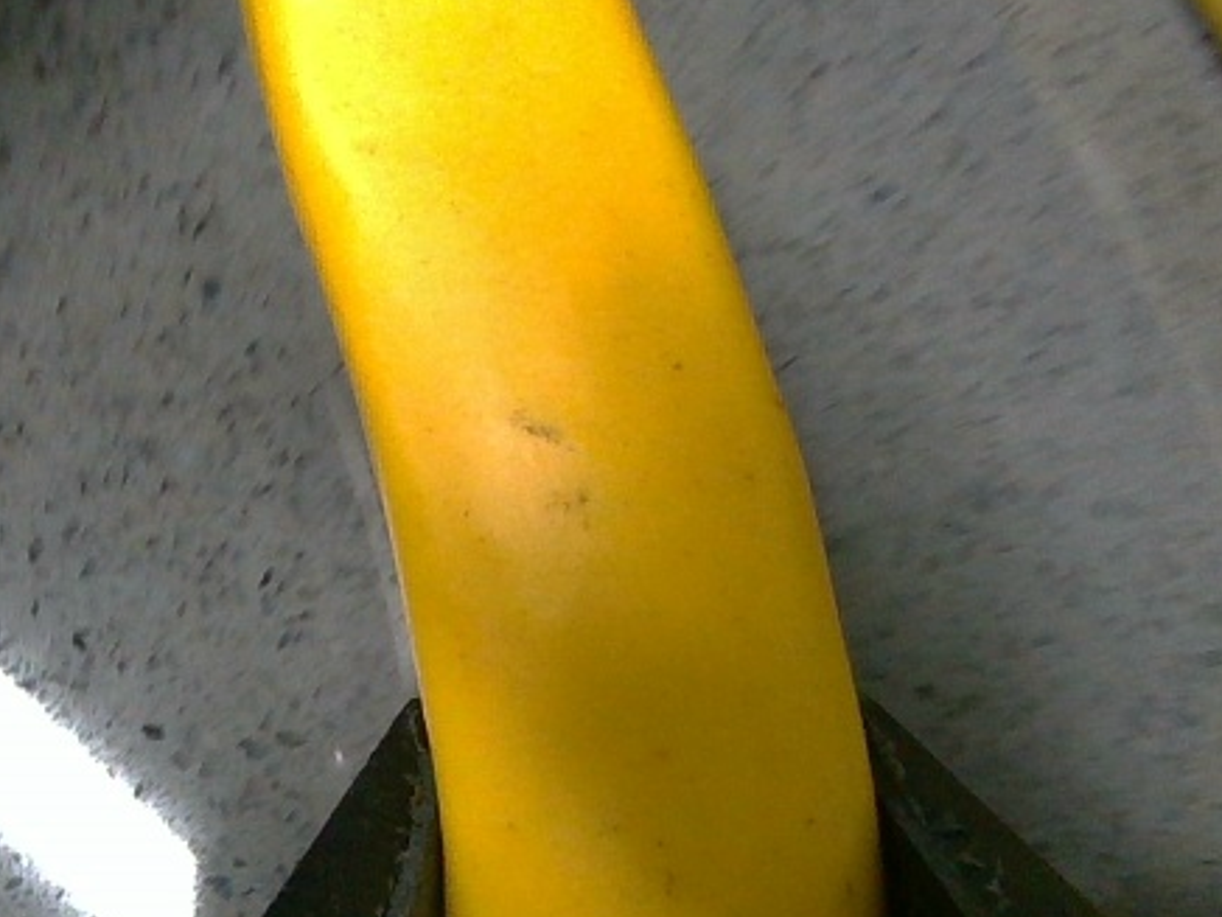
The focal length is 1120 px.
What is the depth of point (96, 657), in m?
0.128
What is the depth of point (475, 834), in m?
0.076
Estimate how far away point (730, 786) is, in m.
0.073
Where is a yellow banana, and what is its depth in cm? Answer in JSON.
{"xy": [626, 629], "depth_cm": 7.3}
